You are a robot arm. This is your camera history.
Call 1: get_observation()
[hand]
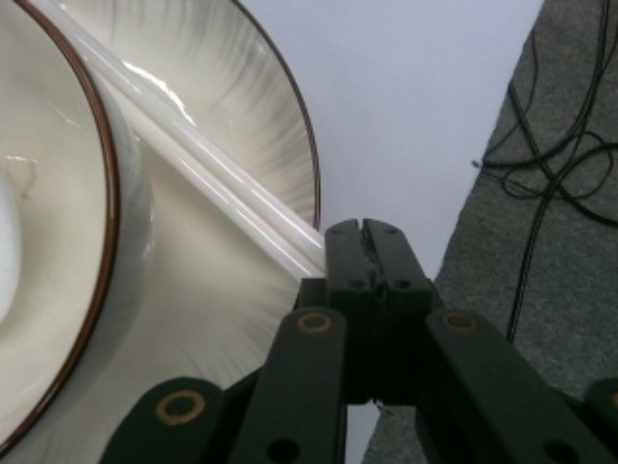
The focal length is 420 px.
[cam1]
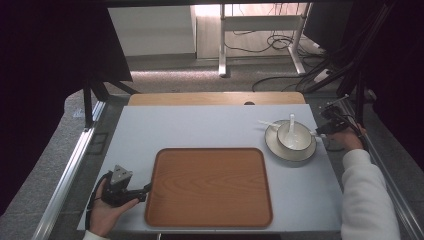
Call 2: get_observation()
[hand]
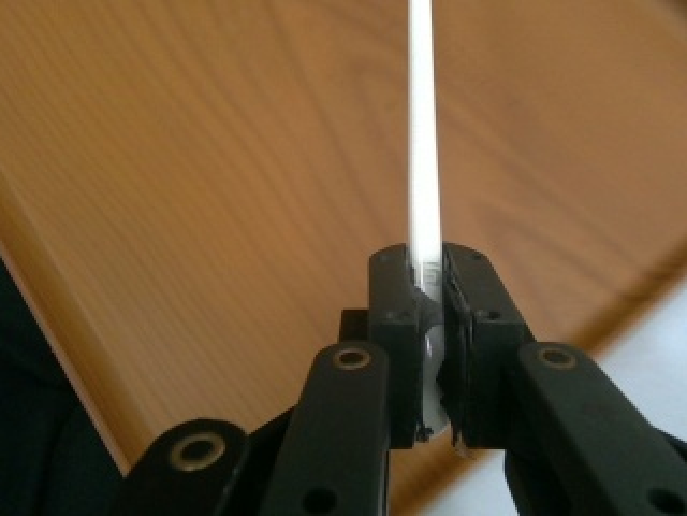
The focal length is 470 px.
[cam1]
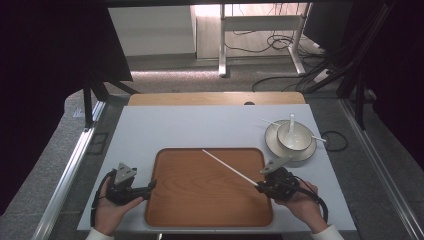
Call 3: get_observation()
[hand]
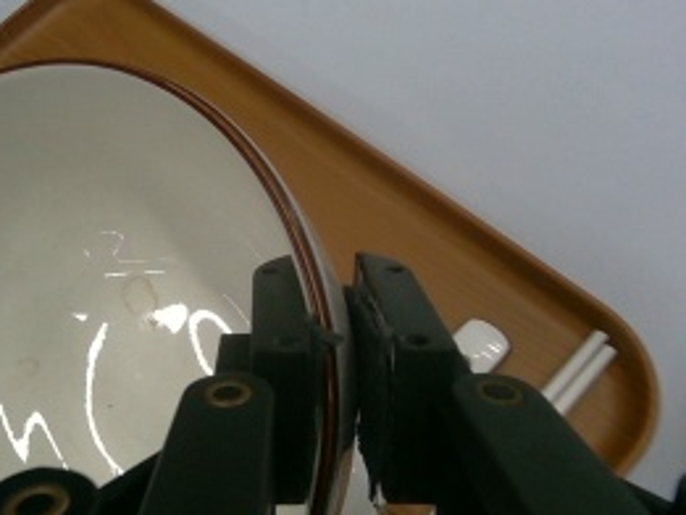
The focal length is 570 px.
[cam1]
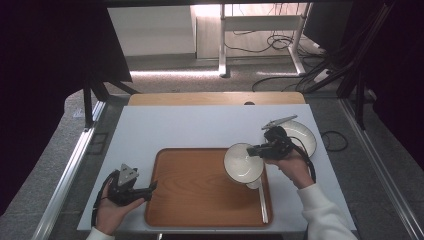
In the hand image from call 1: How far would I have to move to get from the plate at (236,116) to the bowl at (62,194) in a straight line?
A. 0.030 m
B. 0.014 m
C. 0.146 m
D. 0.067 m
D.
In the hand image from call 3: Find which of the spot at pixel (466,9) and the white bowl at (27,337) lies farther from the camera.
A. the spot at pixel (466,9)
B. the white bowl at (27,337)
A.
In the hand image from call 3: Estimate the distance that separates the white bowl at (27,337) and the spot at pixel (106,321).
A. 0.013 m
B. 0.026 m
B.
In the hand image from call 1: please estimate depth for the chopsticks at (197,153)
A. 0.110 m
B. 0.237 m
A.
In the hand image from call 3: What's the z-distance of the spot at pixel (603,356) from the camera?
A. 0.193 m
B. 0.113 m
A.
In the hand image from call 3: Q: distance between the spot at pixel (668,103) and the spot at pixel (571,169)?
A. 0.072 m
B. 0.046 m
B.
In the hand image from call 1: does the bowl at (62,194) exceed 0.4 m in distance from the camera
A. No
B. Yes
A.
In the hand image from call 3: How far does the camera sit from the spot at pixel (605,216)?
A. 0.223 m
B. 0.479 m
A.
